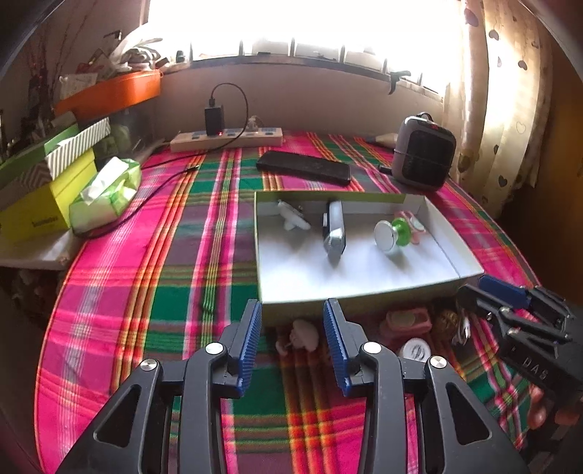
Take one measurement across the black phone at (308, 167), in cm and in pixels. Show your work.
Real size ≈ 16.1 cm
Opposite edges: (258, 159), (351, 175)
Apparent size = √((351 - 258)² + (175 - 159)²) = 94 px
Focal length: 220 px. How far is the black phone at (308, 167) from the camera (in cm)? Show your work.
Depth = focal length · real size / apparent size = 220 · 16.1 / 94 = 37.7 cm
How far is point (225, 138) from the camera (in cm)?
42.4
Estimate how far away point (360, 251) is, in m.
0.237
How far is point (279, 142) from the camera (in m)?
0.446
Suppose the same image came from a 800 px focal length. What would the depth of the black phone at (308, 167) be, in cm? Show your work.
Depth = focal length · real size / apparent size = 800 · 16.1 / 94 = 137.0 cm
